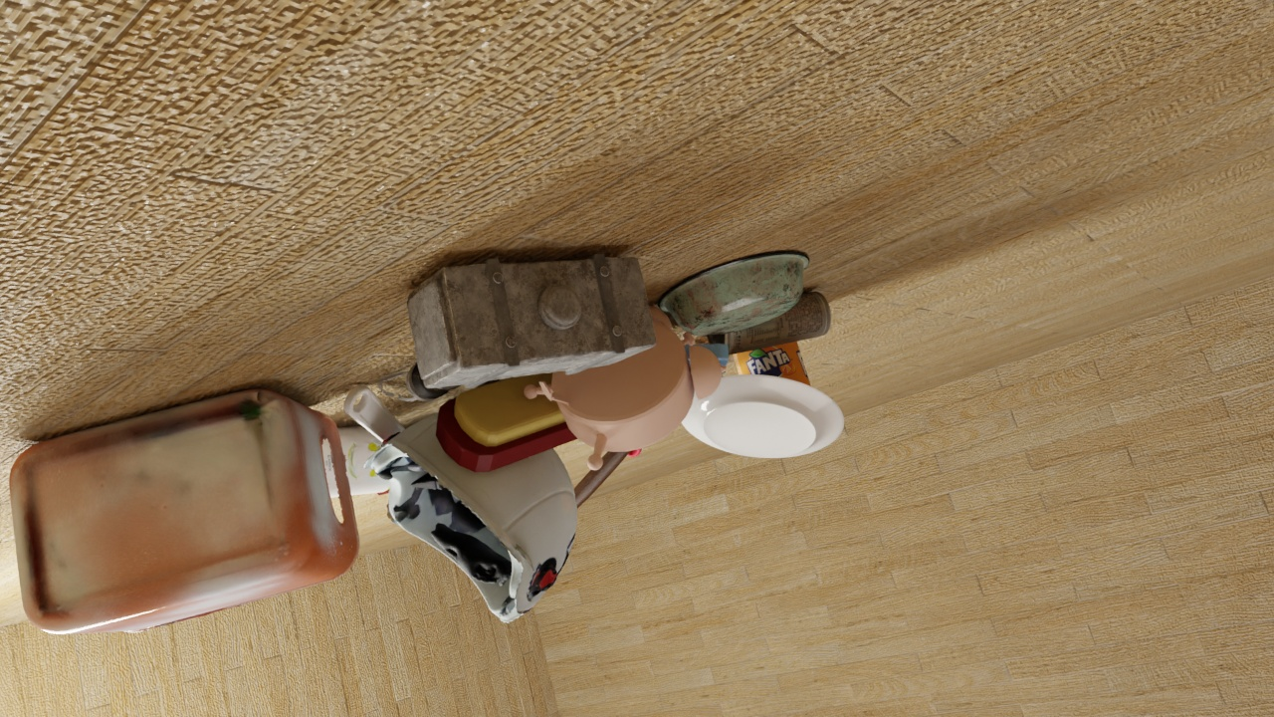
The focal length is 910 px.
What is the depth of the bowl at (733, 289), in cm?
91.7
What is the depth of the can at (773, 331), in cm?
103.1
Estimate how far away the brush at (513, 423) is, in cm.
91.2
